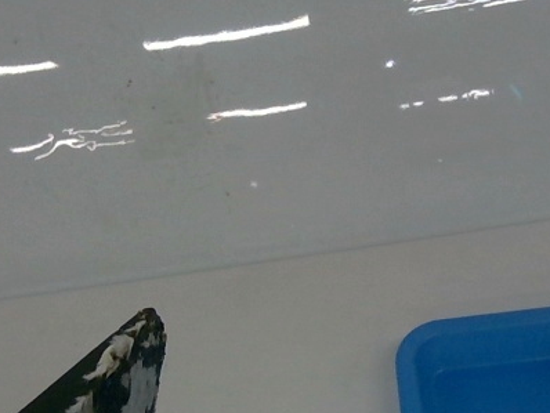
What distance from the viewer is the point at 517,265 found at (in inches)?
18.30

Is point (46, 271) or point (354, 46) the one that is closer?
point (354, 46)

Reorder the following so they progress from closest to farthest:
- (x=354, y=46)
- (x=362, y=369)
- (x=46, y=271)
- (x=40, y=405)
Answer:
1. (x=40, y=405)
2. (x=362, y=369)
3. (x=354, y=46)
4. (x=46, y=271)

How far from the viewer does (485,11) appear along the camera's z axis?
473 millimetres

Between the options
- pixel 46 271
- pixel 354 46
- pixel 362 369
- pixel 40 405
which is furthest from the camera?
pixel 46 271

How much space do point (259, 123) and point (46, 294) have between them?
274mm

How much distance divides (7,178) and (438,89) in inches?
16.55

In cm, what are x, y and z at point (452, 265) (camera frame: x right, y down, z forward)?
(15.8, 5.3, 48.3)

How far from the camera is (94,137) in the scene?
21.66 inches

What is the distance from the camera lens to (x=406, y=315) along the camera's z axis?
1.467 feet

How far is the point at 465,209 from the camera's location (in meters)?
0.521

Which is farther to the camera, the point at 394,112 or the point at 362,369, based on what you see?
the point at 394,112

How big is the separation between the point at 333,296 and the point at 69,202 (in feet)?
0.902

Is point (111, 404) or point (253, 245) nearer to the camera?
point (111, 404)

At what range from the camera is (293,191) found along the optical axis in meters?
0.539

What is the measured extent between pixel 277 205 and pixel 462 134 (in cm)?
18.9

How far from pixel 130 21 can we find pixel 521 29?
35.2 cm

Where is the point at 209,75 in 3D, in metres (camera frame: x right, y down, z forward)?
(-0.060, -0.122, 0.521)

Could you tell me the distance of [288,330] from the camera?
467mm

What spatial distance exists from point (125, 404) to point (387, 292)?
0.410 m

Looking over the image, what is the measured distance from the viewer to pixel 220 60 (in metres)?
0.516

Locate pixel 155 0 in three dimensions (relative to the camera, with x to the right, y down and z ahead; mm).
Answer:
(-106, -185, 508)

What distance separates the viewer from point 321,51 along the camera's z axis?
50.1cm
